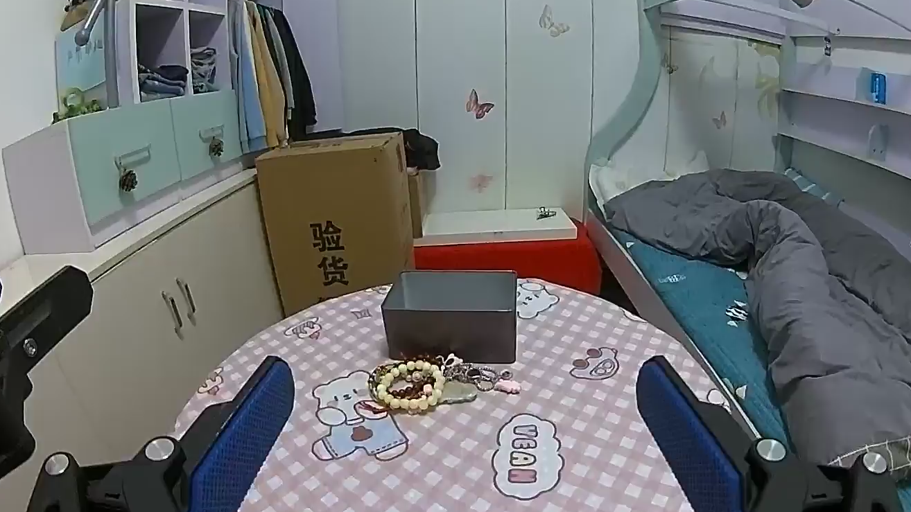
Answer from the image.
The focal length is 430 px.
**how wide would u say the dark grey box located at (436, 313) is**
14.0 cm

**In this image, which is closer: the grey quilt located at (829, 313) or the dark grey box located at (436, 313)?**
the dark grey box

